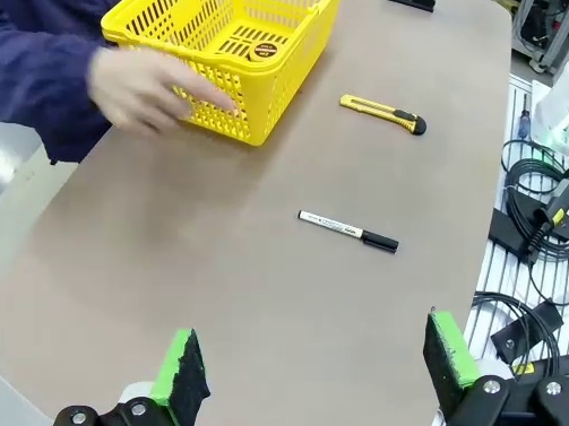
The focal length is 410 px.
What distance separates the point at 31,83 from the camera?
0.397m

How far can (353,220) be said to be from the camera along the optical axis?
0.546 meters

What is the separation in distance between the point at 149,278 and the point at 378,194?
329 millimetres

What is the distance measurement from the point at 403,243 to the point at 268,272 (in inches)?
7.21

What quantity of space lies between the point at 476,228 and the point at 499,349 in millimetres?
225

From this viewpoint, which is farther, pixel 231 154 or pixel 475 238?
pixel 231 154

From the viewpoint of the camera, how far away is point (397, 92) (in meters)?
0.669

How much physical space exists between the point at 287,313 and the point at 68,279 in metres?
0.293

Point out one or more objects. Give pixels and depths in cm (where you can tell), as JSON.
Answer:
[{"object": "basket", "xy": [235, 25], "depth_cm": 73.0}, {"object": "tape measure", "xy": [261, 49]}, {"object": "marker", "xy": [348, 231], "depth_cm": 53.1}]

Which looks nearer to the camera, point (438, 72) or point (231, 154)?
point (231, 154)

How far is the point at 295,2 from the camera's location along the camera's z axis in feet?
2.213

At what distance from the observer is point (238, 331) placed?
1.543 ft

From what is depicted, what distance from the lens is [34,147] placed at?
1.715 meters

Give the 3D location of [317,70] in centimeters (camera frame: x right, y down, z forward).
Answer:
(5.7, -24.9, 68.7)

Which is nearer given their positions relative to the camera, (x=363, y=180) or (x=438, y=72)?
(x=363, y=180)

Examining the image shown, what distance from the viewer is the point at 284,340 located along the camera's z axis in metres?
0.467

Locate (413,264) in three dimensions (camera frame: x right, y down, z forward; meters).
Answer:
(0.168, 0.068, 0.517)

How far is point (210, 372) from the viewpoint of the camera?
44.6 centimetres
